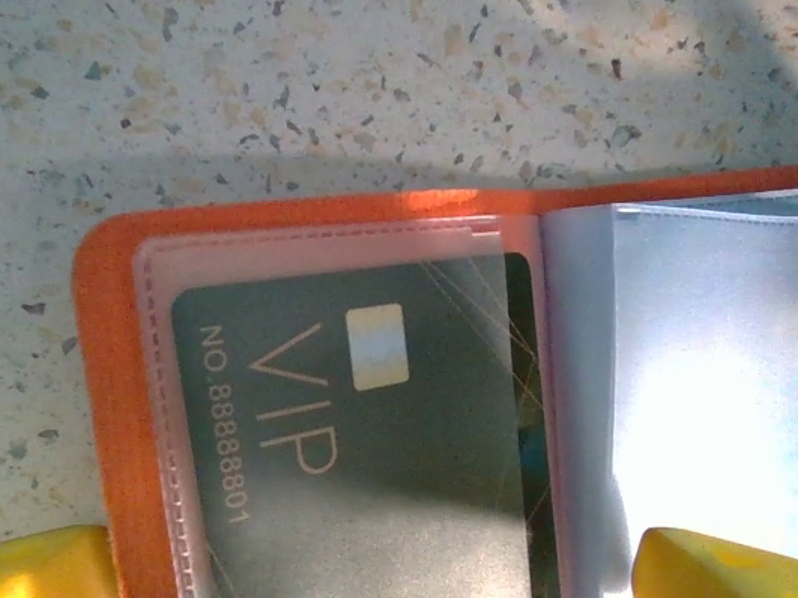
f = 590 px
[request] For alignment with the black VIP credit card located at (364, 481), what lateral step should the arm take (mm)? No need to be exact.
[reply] Left: 1 millimetre
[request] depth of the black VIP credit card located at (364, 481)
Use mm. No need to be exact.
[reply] Around 82 millimetres
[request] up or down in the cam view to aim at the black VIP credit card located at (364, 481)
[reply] Up
